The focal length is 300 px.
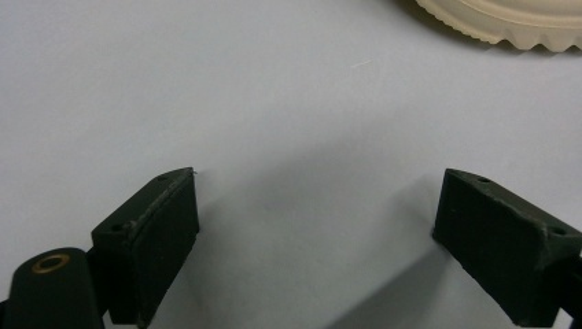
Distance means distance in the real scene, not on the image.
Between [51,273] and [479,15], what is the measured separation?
17.6 cm

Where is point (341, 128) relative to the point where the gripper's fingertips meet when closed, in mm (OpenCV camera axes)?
(11, -23, 12)

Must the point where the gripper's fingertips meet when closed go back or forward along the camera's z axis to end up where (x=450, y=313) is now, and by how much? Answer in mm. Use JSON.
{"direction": "back", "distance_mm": 19}

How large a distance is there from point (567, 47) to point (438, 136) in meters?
0.082

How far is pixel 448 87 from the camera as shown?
0.442 feet

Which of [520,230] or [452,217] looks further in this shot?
[452,217]

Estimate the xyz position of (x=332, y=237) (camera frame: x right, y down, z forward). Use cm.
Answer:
(1.5, 2.6, 10.5)

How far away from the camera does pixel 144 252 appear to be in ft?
0.213

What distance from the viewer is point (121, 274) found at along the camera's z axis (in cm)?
6.2

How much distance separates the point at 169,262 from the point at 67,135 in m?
0.087

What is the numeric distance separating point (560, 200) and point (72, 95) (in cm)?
20.6

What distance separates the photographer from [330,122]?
12.6 centimetres

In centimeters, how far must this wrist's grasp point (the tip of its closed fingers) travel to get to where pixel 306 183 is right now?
0.4

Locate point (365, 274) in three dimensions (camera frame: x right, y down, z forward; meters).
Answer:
(0.025, 0.037, 0.100)

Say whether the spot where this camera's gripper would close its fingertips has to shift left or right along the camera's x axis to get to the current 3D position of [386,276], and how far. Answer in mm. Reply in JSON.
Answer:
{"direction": "right", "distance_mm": 22}

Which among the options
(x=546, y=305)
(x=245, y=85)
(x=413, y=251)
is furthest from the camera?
(x=245, y=85)

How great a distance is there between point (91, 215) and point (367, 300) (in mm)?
102

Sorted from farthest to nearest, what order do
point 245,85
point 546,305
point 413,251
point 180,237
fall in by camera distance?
1. point 245,85
2. point 413,251
3. point 180,237
4. point 546,305

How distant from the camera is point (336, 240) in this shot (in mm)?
105

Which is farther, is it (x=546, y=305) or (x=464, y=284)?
(x=464, y=284)

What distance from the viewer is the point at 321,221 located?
10.8 cm

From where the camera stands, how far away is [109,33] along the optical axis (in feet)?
0.491

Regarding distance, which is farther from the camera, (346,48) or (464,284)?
(346,48)

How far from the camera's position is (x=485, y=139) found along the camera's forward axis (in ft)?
0.403

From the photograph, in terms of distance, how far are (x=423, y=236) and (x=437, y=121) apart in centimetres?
5.1

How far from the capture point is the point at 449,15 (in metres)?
0.140

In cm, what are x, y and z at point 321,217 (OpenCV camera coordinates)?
(1.1, 1.9, 10.8)
